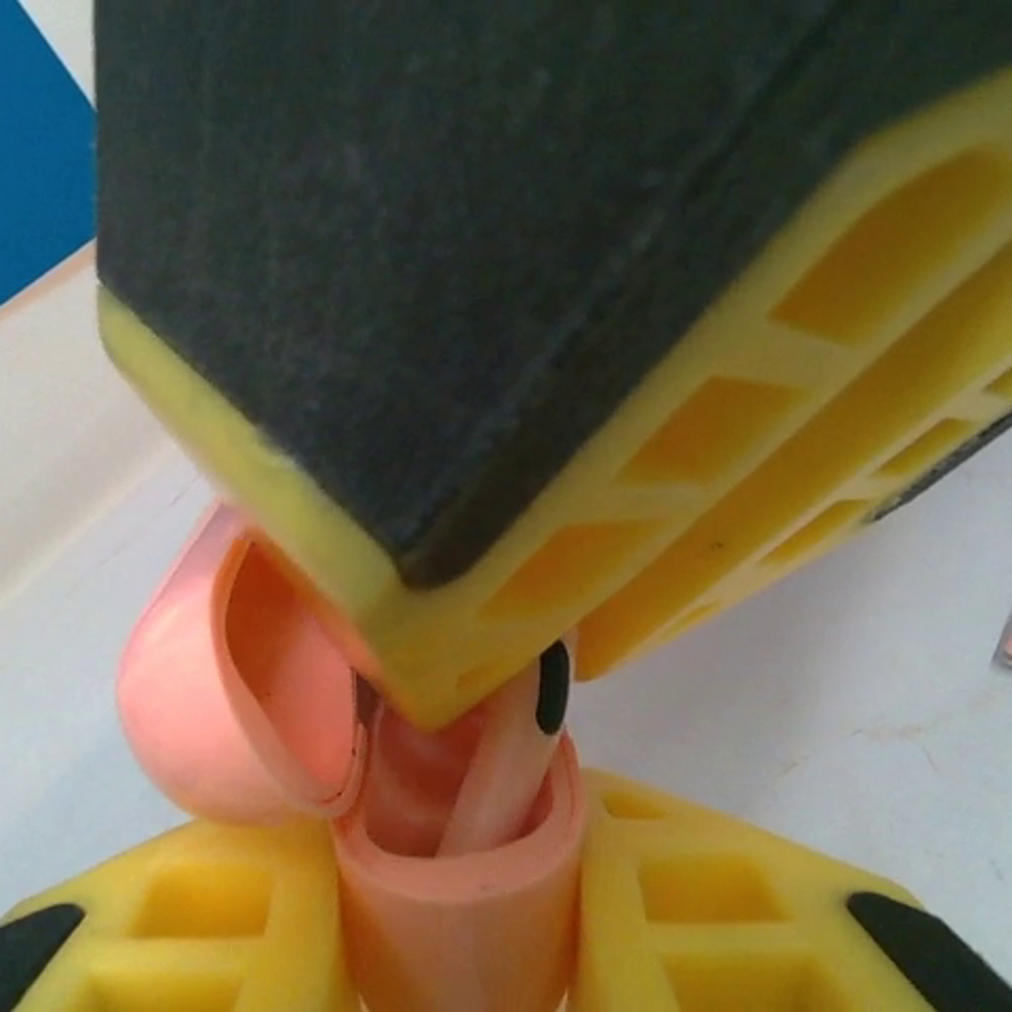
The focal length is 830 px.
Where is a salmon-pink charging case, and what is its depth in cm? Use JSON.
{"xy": [237, 694], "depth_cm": 5.8}
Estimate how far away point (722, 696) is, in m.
0.21
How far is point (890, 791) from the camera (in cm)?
17.4
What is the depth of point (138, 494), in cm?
51.7
